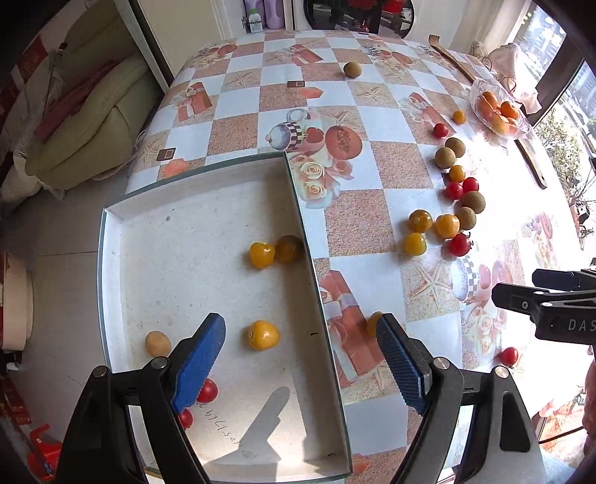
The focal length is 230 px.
Distance (the tan longan at pixel (x=157, y=343), the shallow white tray at pixel (x=179, y=261)) (mm): 80
estimated 3D distance, the lone longan at pixel (x=352, y=70) to the surface at (x=494, y=212) (mm): 277
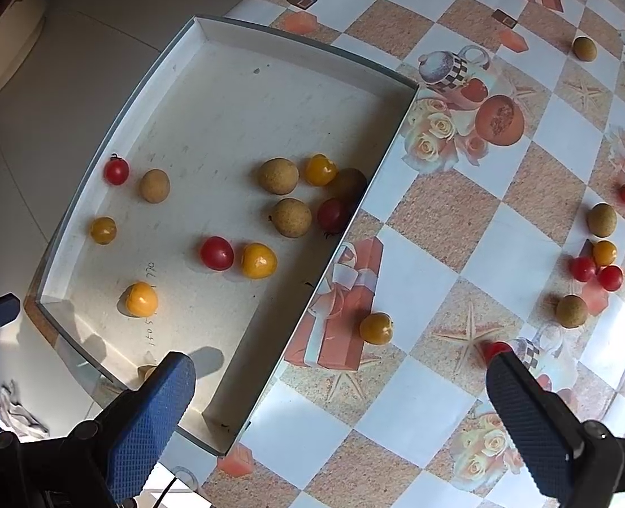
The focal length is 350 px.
Distance (the shallow white tray at pixel (x=292, y=40), the yellow fruit at pixel (x=377, y=328)) (mm): 222
estimated 3D distance, the lone brown fruit at pixel (x=584, y=48) to the checked tablecloth at pixel (x=461, y=210) (mm): 234
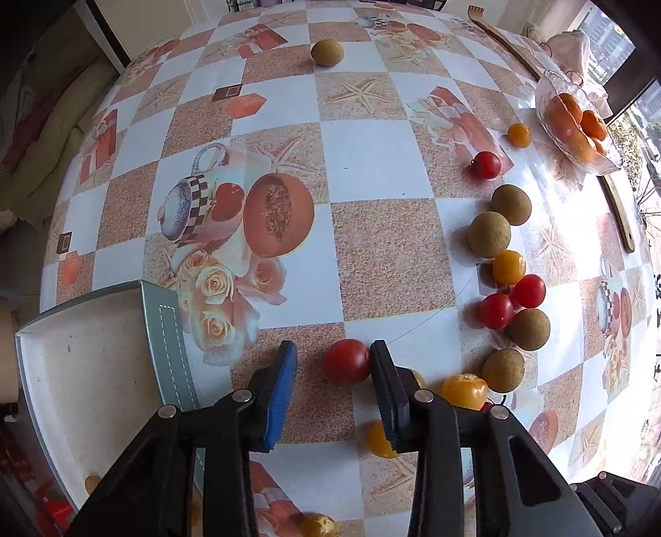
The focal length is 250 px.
Distance (the surface at (x=514, y=378), the red tomato at pixel (x=346, y=360)) (mm): 89
estimated 3D distance, the surface at (x=504, y=327) to the surface at (x=395, y=332) (mm): 71
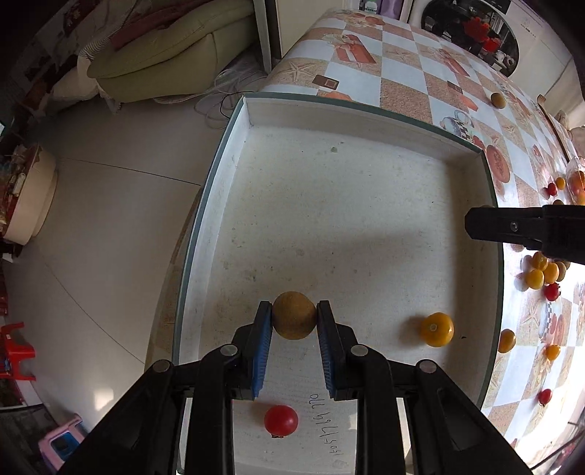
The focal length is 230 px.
Distance (the shallow white tray at pixel (x=366, y=205), the surface at (x=367, y=143)) (mm): 58
estimated 3D distance, the red cherry tomato at pixel (x=280, y=420) to the yellow tomato at pixel (x=436, y=329) (mm): 111
